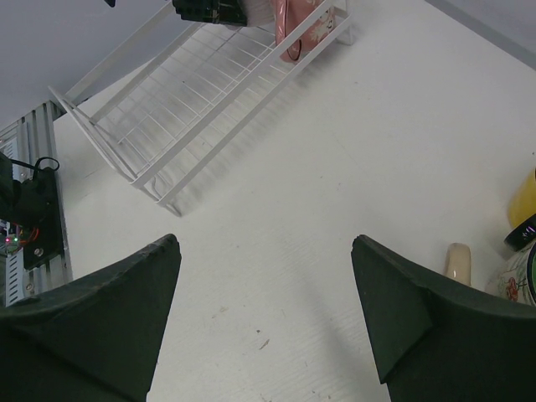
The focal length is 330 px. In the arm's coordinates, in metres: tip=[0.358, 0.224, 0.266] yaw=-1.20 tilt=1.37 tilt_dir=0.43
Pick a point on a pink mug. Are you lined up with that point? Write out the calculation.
Pink mug: at (291, 12)
Going straight down, the gripper lands at: (332, 317)
Error right in the picture ≈ -0.008 m
Error up in the picture ≈ 0.366 m
Picture right, in the arm's axes = (cos(yaw), sin(yaw)) = (cos(-1.20), sin(-1.20)) = (0.362, -0.932)
Picture up, in the arm's axes = (-sin(yaw), cos(yaw)) = (0.932, 0.362)
Move = error right × picture right + error up × picture up = -0.008 × (0.362, -0.932) + 0.366 × (0.932, 0.362) = (0.338, 0.140) m
New position = tip + move = (0.358, 0.224) + (0.338, 0.140) = (0.696, 0.364) m
Length of the move = √(0.338² + 0.140²) = 0.366 m
Lined up (within 0.02 m)? 0.366 ≥ 0.02, so no
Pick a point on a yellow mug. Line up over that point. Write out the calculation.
Yellow mug: at (522, 208)
Going straight down, the gripper lands at: (332, 317)
Error right in the picture ≈ 0.198 m
Error up in the picture ≈ 0.089 m
Picture right, in the arm's axes = (cos(yaw), sin(yaw)) = (cos(-1.20), sin(-1.20)) = (0.362, -0.932)
Picture up, in the arm's axes = (-sin(yaw), cos(yaw)) = (0.932, 0.362)
Move = error right × picture right + error up × picture up = 0.198 × (0.362, -0.932) + 0.089 × (0.932, 0.362) = (0.155, -0.152) m
New position = tip + move = (0.358, 0.224) + (0.155, -0.152) = (0.513, 0.072) m
Length of the move = √(0.155² + (-0.152)²) = 0.217 m
Lined up before moving (within 0.02 m)? 0.217 ≥ 0.02, so no
